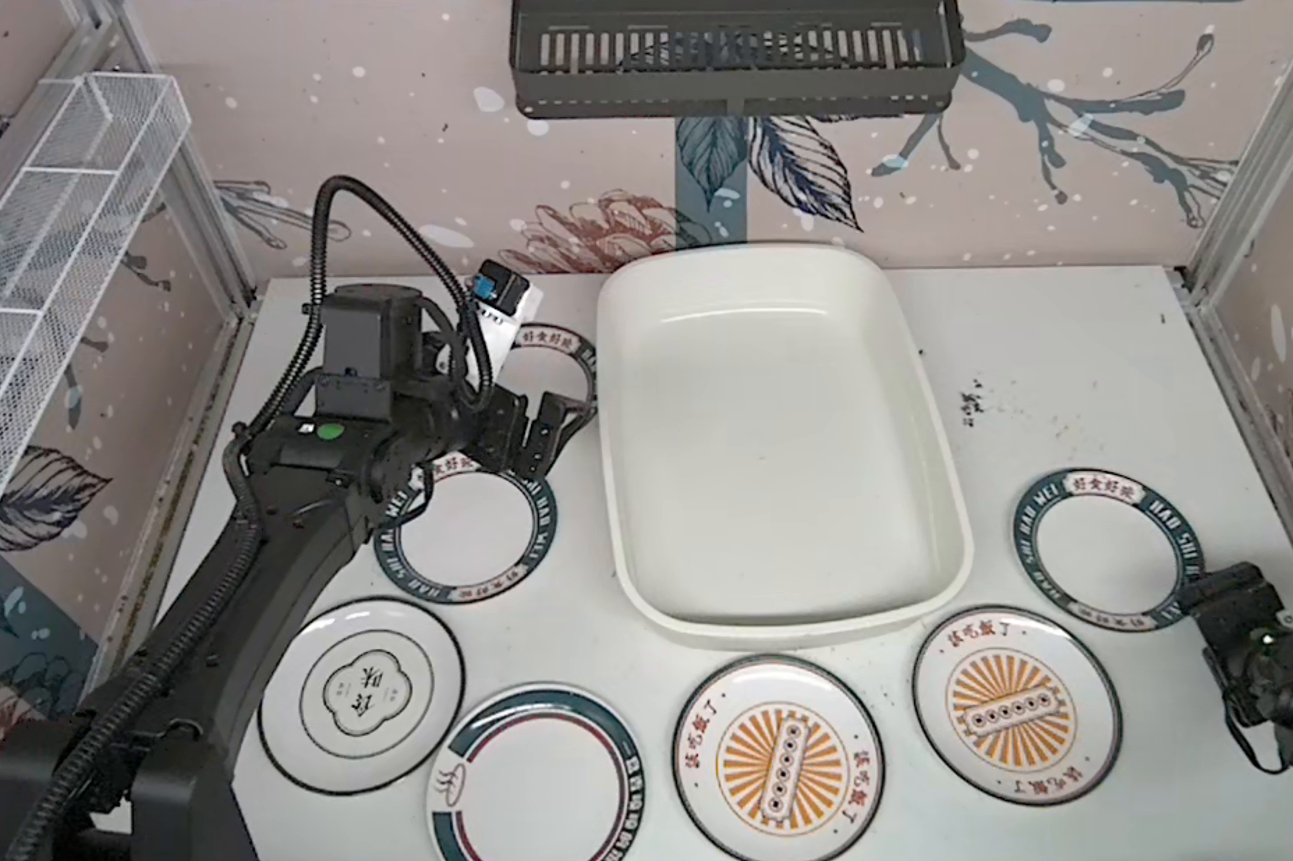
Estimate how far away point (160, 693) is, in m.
0.453
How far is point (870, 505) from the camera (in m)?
1.023
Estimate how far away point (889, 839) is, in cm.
81.7
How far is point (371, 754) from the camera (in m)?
0.867
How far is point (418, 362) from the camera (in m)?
0.689
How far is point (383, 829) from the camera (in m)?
0.835
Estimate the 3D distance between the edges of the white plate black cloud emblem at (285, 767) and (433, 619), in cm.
17.1
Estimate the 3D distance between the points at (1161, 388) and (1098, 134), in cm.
29.2
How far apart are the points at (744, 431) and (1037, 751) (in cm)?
40.7
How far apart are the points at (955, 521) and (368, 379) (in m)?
0.545
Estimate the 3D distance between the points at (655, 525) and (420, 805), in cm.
32.9
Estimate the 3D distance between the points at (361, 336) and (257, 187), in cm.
64.0
